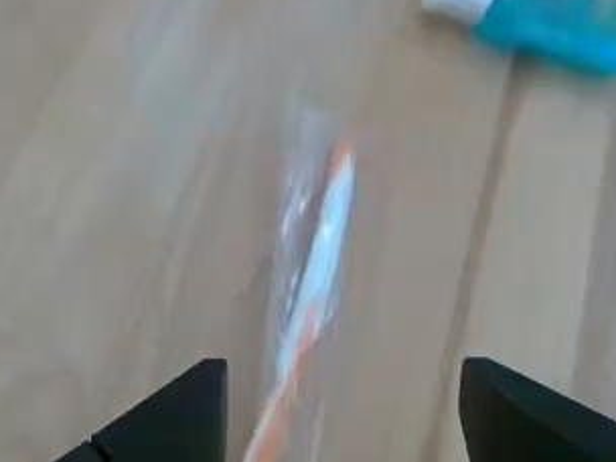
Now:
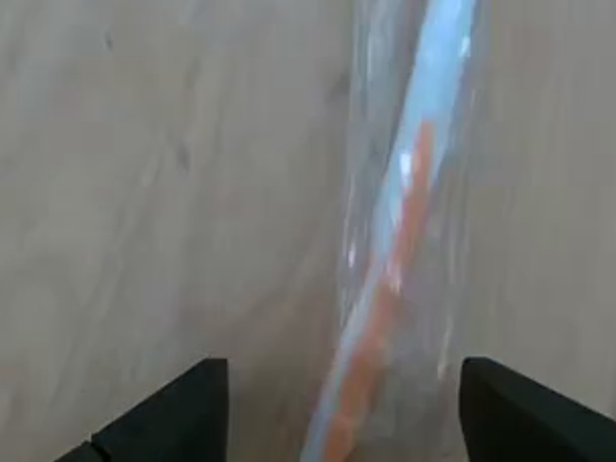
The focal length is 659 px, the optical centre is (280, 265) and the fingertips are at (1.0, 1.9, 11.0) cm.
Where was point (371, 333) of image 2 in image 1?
[275, 430]
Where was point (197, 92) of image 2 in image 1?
[169, 262]
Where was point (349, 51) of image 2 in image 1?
[269, 245]
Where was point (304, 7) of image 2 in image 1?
[241, 213]
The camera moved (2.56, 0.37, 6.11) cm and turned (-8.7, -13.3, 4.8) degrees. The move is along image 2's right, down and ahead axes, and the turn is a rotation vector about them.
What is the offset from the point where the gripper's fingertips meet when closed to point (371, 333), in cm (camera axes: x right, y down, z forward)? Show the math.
Match in image 1: (275, 430)
Lens distortion: small
Corrected for the turn = (275, 430) rotated by (8.7, 13.3, -4.8) degrees = (439, 323)
Shift in x = 439 - 371 = 68 px
Pixels from centre = 439 - 280 = 159 px
Depth = (focal length · move right - pixels from centre · move ahead) / shift = (659 · 2.56 - 159 · 6.11) / 68 = (1687.04 - 971.49) / 68 = 715.55 / 68 = 10.5 cm
Right of the camera = (x - centre x) · depth / focal length = (371 - 280) · 10.5 / 659 = 1.4 cm
Down from the camera = (y - centre y) · depth / focal length = (333 - 265) · 10.5 / 659 = 1.1 cm
Offset = (right, down, depth) - fingertips = (1.4, 1.1, 10.5) - (1.0, 1.9, 11.0) = (0.4, -0.8, -0.5) cm
If I closed now, would that point be between the fingertips? yes
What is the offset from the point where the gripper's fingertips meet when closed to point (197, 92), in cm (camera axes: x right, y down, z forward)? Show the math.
Match in image 1: (169, 262)
Lens distortion: small
Corrected for the turn = (169, 262) rotated by (8.7, 13.3, -4.8) degrees = (319, 164)
Shift in x = 319 - 197 = 122 px
Pixels from centre = 319 - 280 = 39 px
Depth = (focal length · move right - pixels from centre · move ahead) / shift = (659 · 2.56 - 39 · 6.11) / 122 = (1687.04 - 238.29) / 122 = 1448.75 / 122 = 11.9 cm
Right of the camera = (x - centre x) · depth / focal length = (197 - 280) · 11.9 / 659 = -1.5 cm
Down from the camera = (y - centre y) · depth / focal length = (92 - 265) · 11.9 / 659 = -3.1 cm
Offset = (right, down, depth) - fingertips = (-1.5, -3.1, 11.9) - (1.0, 1.9, 11.0) = (-2.5, -5.0, 0.9) cm
If I closed now, would that point be between the fingertips? no
